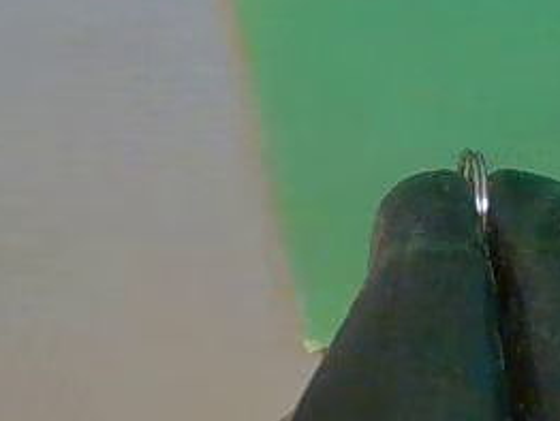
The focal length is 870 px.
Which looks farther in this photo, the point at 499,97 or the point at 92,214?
the point at 92,214

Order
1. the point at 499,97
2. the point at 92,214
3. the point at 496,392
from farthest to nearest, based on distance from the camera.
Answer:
the point at 92,214 > the point at 499,97 > the point at 496,392

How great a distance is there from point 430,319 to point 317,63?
0.574ft

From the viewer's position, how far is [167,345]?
332mm

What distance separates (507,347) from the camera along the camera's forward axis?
6.7 cm

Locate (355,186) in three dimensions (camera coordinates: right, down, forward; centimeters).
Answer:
(2.2, -0.7, 25.6)

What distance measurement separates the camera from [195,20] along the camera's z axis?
0.808ft

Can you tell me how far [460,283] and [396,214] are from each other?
0.018 metres

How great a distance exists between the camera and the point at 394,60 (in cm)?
22.9

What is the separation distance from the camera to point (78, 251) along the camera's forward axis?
0.310 metres

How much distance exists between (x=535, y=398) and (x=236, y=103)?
206 mm

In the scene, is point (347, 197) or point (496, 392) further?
point (347, 197)

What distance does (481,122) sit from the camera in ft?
0.774

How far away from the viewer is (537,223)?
0.264ft

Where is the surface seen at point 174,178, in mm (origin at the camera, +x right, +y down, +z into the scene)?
(-33, -10, 283)

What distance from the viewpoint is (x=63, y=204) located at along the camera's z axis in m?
0.297

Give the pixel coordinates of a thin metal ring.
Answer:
(473, 176)

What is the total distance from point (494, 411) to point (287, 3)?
179 millimetres
